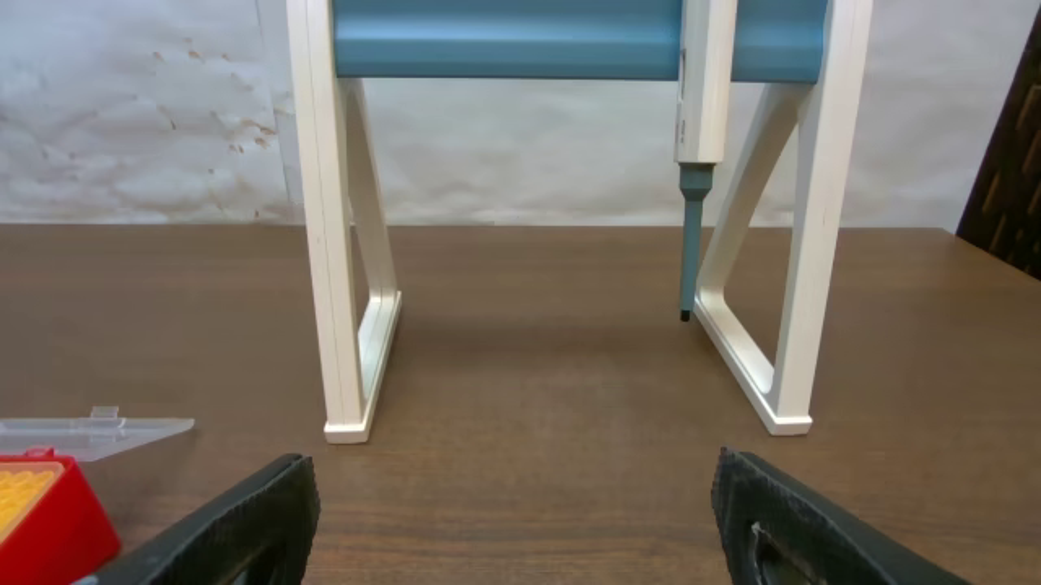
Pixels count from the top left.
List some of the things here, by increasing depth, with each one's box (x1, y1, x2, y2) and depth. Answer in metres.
- red plastic box: [0, 448, 120, 585]; 0.226 m
- clear plastic lid: [0, 406, 194, 462]; 0.332 m

